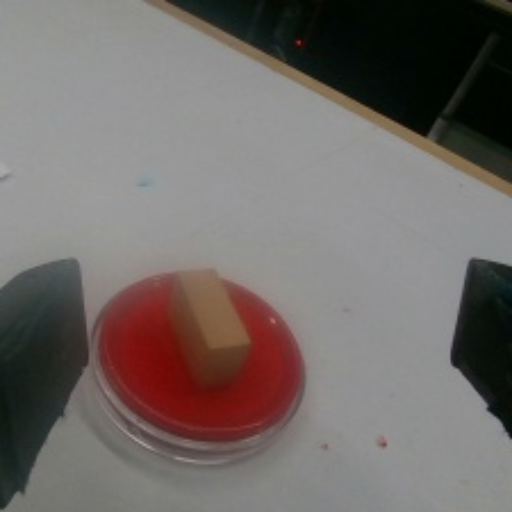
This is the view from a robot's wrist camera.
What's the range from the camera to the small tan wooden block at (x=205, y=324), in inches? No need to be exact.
6 in
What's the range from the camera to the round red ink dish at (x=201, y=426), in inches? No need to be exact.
6 in
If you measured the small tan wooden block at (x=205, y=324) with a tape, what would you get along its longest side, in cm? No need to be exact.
4 cm
